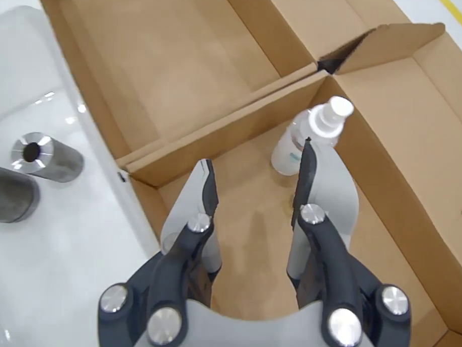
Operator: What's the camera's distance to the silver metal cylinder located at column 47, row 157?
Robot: 20.9 centimetres
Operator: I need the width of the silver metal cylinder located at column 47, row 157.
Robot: 3.9 centimetres
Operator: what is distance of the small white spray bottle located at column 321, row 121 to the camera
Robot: 16.5 centimetres
